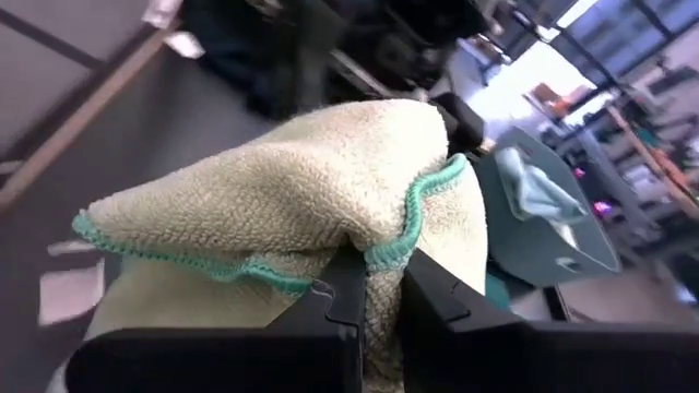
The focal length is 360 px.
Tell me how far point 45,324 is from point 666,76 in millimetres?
4766

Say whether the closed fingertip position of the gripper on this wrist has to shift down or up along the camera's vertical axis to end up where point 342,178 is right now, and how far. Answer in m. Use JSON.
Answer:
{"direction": "up", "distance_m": 0.023}

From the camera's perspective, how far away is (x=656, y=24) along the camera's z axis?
3.70m

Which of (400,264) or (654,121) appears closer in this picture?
(400,264)

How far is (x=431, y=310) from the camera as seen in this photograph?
6.5 cm

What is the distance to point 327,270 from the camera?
8.1 cm

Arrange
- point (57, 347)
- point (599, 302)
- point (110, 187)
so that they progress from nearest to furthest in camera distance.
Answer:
point (57, 347) → point (110, 187) → point (599, 302)

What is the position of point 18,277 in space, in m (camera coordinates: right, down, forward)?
(-0.222, 0.054, 0.237)

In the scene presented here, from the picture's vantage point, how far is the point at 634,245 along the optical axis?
3228mm

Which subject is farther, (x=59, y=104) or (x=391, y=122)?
(x=59, y=104)

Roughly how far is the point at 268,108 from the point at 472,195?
0.41 meters

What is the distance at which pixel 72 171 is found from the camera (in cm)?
29.3

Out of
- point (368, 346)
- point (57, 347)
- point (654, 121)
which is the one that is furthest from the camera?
point (654, 121)

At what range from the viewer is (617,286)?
3257 mm

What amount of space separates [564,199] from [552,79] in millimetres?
4756

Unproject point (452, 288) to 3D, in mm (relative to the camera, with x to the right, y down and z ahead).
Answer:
(21, 18, 72)

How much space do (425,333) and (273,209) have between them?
4.4 centimetres

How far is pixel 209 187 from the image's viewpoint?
91 millimetres

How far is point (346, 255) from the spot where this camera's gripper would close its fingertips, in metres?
0.02

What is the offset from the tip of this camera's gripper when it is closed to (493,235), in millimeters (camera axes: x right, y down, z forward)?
(221, 42, 458)

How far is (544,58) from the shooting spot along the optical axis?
435.8cm

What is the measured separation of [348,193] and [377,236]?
12 mm

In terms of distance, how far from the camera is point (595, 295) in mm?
2886

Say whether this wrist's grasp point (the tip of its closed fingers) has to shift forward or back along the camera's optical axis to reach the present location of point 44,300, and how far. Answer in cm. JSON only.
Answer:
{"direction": "forward", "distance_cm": 12.8}

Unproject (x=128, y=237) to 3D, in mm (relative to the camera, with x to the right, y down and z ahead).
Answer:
(-56, 10, 89)

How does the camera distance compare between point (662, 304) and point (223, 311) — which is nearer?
point (223, 311)

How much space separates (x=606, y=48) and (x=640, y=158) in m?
1.46
